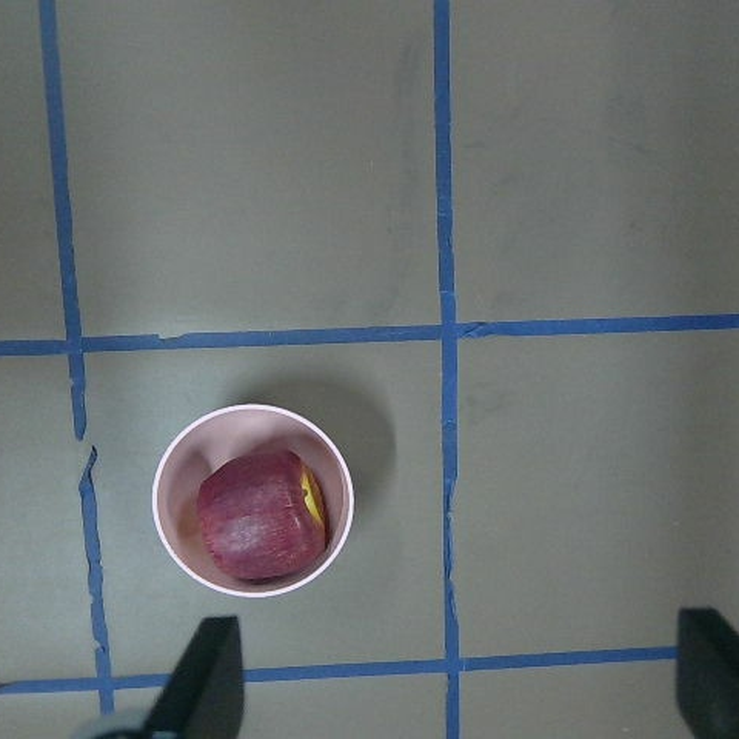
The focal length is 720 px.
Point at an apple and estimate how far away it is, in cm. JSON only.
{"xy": [262, 516], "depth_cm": 42.0}
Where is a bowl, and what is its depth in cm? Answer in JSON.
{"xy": [179, 465], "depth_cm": 43.6}
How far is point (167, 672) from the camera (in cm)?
49.7
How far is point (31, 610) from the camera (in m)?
0.485
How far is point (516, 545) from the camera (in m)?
0.494
